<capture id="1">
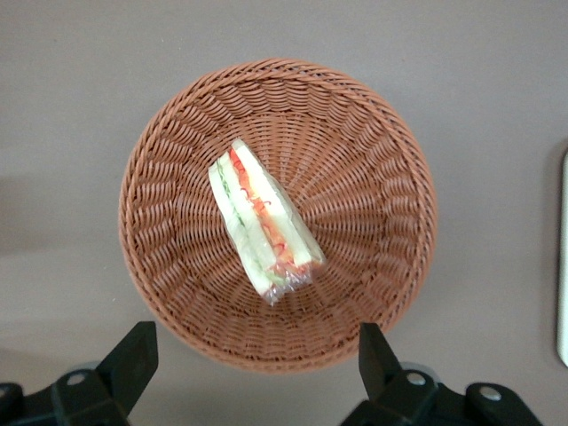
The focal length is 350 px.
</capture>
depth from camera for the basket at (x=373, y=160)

The depth is 34.1 cm.

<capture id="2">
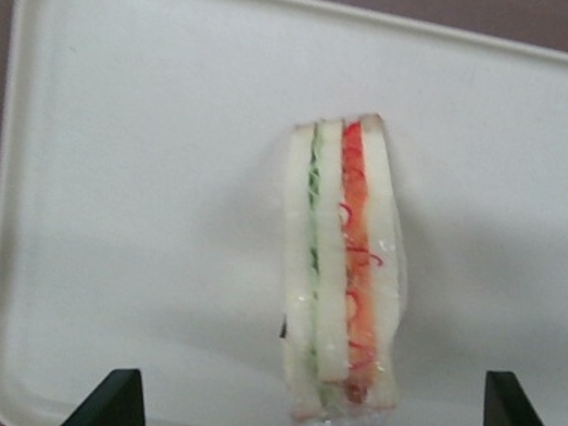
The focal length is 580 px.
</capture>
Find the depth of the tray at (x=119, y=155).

The camera is 32.0 cm from the tray at (x=119, y=155).

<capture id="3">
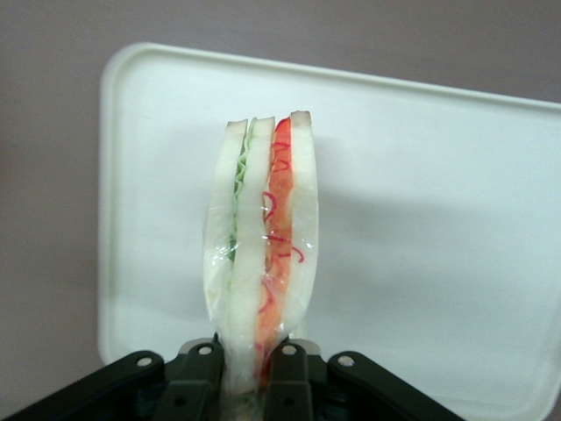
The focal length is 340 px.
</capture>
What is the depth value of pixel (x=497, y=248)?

26.3 cm.

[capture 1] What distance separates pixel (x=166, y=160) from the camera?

Looks like 33.4 cm.

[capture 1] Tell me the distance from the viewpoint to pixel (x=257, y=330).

That's 36.6 cm.

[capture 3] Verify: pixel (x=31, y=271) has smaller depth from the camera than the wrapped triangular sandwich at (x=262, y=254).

no

